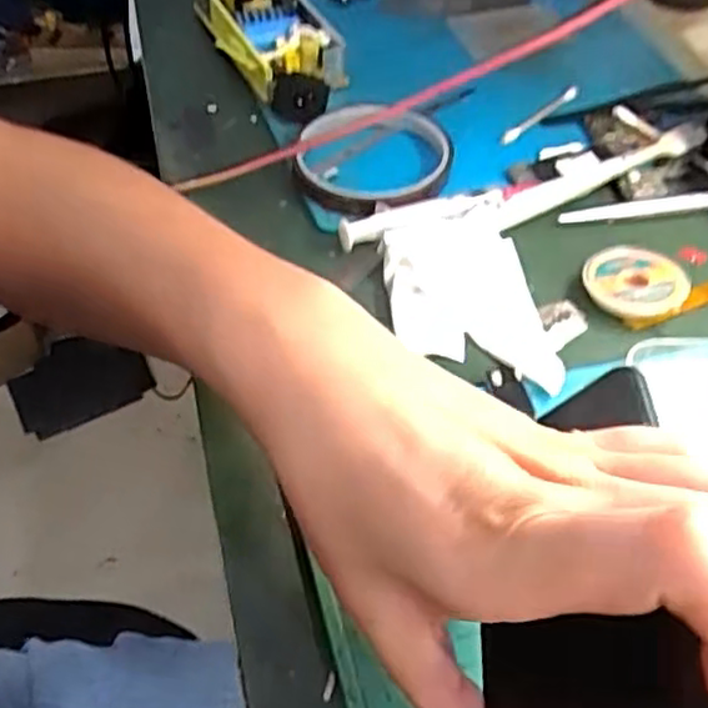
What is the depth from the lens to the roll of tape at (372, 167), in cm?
42.3
